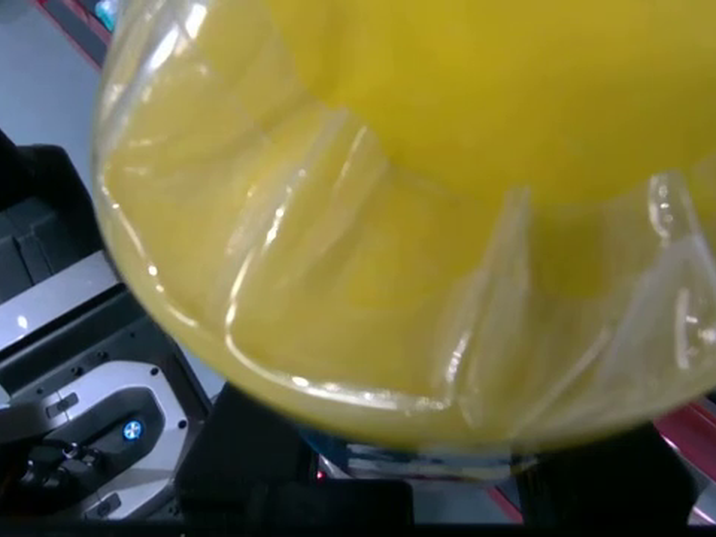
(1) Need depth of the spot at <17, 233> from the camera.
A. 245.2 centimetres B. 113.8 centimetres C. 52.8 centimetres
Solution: C
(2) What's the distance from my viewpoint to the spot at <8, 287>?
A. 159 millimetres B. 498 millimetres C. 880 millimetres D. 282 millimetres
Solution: B
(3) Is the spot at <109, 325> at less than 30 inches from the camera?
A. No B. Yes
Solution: B
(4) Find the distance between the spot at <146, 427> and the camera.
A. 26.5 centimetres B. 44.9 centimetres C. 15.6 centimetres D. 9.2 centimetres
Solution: B
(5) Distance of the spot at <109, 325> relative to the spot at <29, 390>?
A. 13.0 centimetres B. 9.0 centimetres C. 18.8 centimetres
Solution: B
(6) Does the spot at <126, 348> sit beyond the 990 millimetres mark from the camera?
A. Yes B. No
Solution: B
